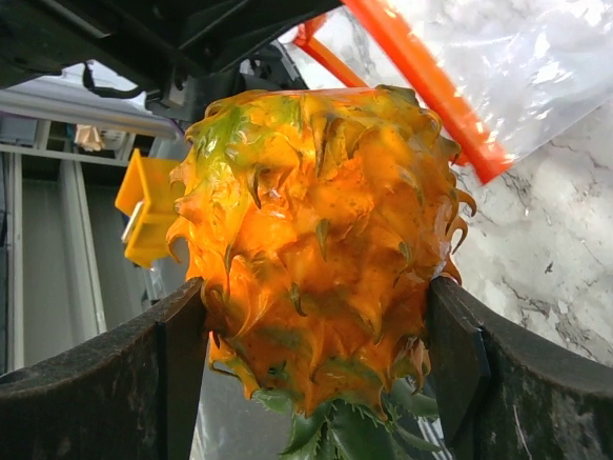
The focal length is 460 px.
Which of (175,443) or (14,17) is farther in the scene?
(14,17)

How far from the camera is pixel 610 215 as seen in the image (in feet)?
0.843

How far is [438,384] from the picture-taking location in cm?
11.8

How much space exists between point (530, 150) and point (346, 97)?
21.6cm

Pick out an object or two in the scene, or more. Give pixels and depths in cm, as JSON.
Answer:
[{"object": "orange pineapple", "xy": [314, 214], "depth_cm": 11.2}]

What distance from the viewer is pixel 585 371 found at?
67 millimetres

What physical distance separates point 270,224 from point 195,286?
32 mm

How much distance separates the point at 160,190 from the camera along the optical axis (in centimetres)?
73.8

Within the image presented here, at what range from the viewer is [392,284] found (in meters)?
0.114

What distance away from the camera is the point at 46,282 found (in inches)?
90.73

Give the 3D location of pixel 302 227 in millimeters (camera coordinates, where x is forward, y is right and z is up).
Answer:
(111, -1, 1)

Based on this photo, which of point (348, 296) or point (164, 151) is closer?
point (348, 296)

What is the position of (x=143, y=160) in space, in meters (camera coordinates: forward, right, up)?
(0.756, -0.261, 0.112)

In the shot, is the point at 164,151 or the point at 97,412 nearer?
the point at 97,412

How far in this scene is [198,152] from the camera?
133mm

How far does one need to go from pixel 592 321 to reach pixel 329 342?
8.96 inches

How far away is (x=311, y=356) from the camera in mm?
115

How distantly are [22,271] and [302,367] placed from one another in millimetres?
2332
